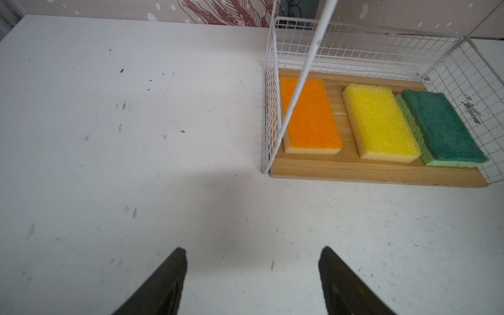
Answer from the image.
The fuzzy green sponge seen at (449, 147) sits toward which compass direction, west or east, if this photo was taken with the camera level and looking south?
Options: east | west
west
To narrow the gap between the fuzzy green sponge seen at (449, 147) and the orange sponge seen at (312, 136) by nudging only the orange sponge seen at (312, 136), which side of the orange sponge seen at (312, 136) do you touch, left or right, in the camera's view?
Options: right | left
left
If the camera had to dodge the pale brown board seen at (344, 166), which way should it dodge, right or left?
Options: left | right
left
